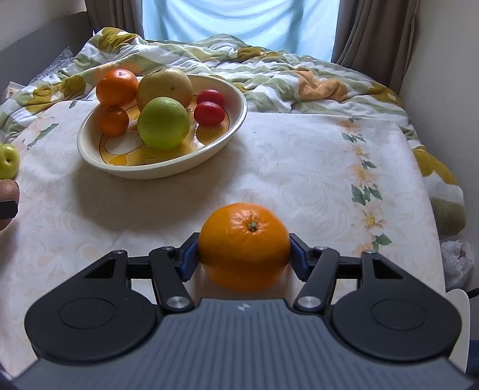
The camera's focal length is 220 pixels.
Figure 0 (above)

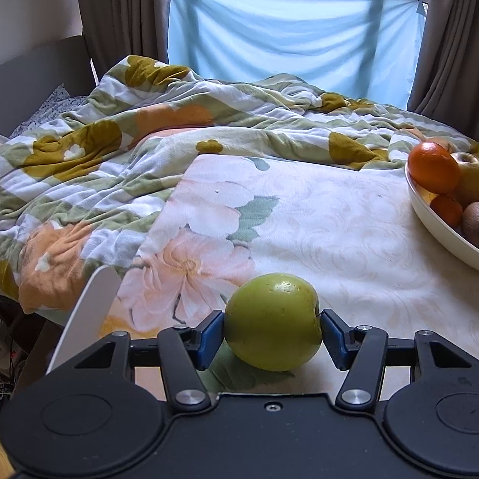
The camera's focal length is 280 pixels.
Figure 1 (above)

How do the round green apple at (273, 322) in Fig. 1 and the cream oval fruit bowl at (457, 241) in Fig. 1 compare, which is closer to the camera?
The round green apple
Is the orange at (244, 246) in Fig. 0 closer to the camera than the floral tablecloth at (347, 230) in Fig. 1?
Yes
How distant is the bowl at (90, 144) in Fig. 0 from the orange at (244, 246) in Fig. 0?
Around 0.21 metres
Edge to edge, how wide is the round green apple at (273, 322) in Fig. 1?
Around 0.05 metres
